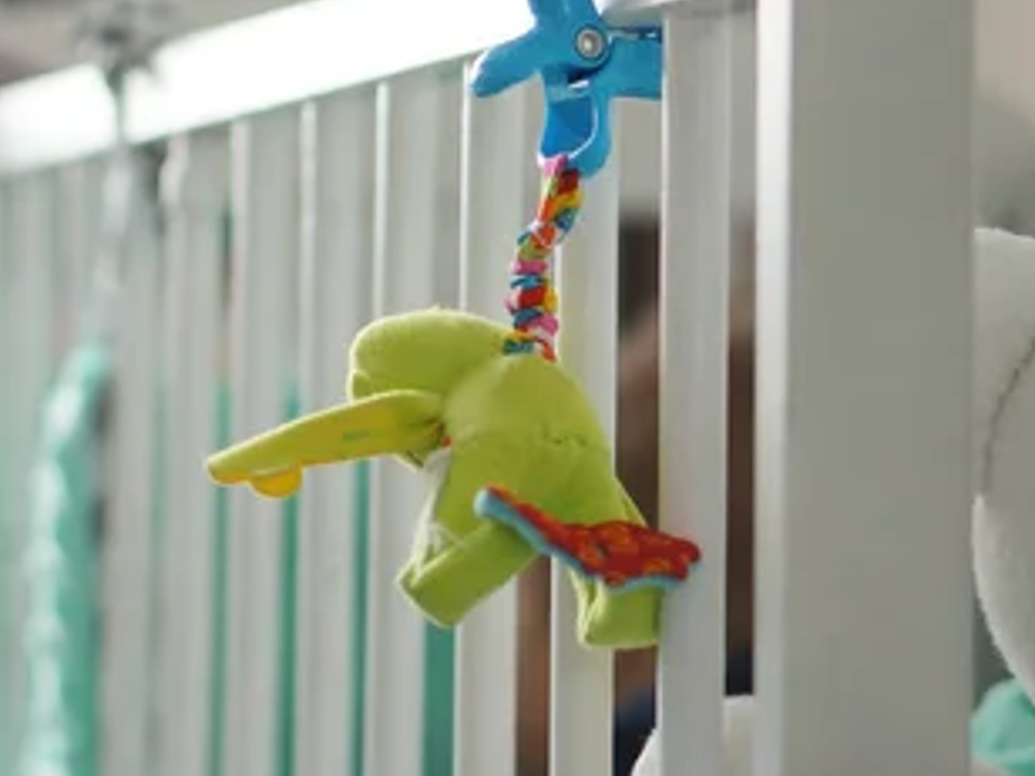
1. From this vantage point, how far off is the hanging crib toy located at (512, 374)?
144 centimeters
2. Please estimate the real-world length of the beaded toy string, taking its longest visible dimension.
6 centimeters
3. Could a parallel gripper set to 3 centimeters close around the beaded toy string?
yes
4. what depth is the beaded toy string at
146 centimeters
